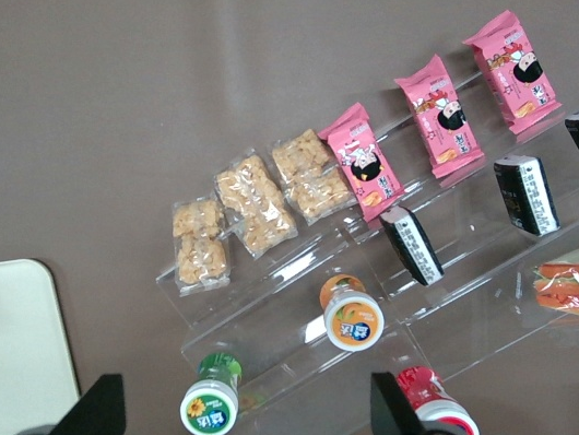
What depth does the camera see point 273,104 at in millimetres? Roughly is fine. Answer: 537
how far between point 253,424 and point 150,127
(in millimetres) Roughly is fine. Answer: 397
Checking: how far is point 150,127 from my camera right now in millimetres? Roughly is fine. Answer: 540
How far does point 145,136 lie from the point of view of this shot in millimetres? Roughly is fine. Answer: 542
